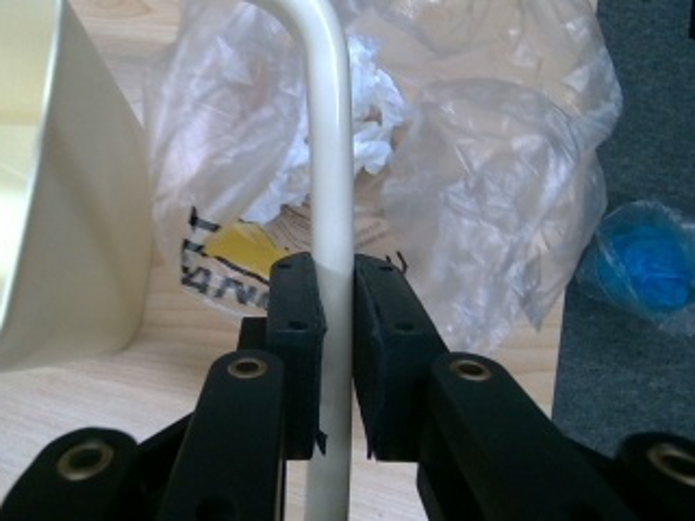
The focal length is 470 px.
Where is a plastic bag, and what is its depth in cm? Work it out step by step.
Pixel: (665, 255)
Endpoints: (641, 315), (690, 210)
Size in pixels = sqrt((690 - 641)^2 + (315 - 210)^2) = 116 px
Physical size: about 17.0 cm
Distance from the camera = focal length * physical size / size in pixels = 470 * 17.0 / 116 = 68.9 cm
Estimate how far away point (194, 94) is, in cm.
17.5
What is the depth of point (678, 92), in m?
0.993
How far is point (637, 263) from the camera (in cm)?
76.2
